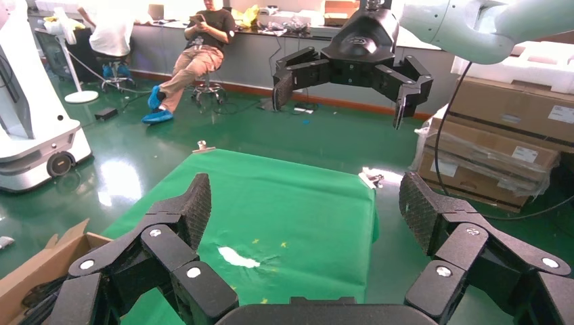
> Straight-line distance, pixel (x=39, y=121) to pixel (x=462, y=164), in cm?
Close to 239.0 cm.
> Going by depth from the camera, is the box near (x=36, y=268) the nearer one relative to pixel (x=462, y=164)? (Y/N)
Y
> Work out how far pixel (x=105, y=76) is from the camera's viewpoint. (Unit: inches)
Somewhere near 133.7 in.
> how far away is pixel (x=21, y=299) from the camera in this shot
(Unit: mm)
Depth: 519 mm.
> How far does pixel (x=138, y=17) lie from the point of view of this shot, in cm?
Roughly 328.1 cm from the viewpoint.
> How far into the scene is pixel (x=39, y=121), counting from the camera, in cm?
It's 154.6 cm away.
